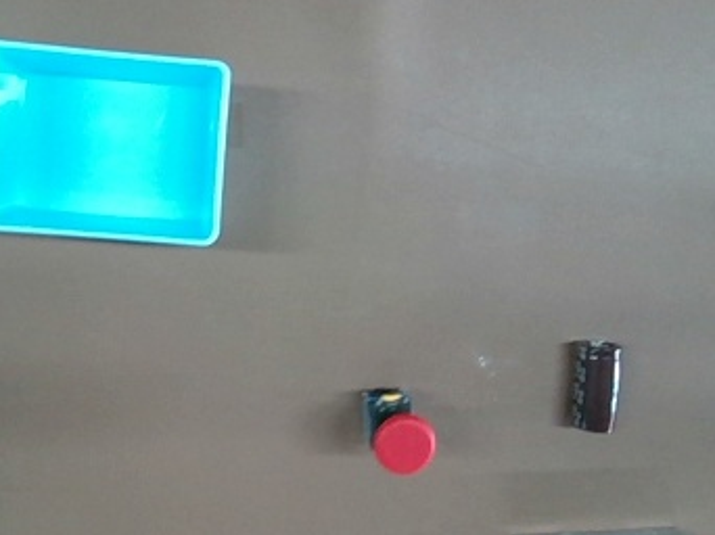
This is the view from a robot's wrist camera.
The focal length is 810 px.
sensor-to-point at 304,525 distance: 0.580 metres
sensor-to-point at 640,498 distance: 0.624 metres
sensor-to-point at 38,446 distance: 0.540 metres
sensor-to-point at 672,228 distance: 0.603 metres
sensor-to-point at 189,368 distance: 0.552 metres
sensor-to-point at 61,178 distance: 0.522 metres
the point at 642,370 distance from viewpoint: 0.612 metres
